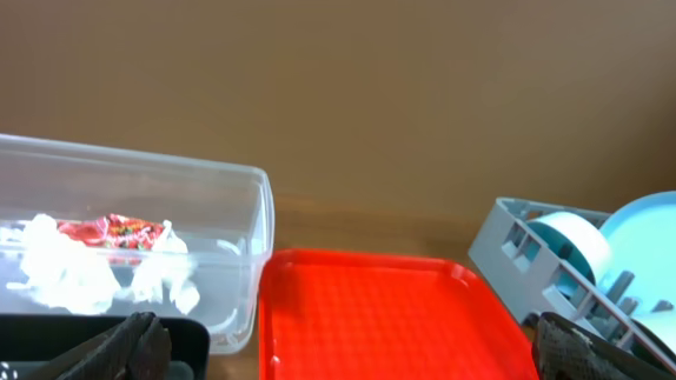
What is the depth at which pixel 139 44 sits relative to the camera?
0.51 m

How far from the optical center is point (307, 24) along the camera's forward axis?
53.6cm

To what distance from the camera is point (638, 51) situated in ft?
2.06

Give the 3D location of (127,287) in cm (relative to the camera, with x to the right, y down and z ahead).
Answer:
(-16.6, 7.7, 30.5)

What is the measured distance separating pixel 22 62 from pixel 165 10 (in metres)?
0.19

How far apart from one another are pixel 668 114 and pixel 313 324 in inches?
30.27

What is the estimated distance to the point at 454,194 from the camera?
70.0 centimetres

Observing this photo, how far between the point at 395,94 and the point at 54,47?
0.46 meters

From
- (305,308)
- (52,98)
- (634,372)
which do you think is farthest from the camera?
(52,98)

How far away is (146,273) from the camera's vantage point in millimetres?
296

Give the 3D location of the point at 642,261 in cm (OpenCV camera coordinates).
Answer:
(41.4, 9.8, 49.8)

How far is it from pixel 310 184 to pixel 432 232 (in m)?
0.22

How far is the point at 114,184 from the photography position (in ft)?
1.42

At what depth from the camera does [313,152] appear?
2.036 ft

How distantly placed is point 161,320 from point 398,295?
26.6 centimetres

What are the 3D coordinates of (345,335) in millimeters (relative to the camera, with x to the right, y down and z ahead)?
(8, 149, 388)

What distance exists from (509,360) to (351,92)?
41.6 cm

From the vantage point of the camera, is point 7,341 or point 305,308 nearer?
point 7,341

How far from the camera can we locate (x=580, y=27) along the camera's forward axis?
23.46 inches

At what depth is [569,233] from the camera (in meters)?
0.45

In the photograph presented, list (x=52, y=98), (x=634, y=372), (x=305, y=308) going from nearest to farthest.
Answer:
1. (x=634, y=372)
2. (x=305, y=308)
3. (x=52, y=98)

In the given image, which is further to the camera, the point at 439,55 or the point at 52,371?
the point at 439,55

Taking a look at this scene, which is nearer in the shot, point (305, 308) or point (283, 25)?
point (305, 308)
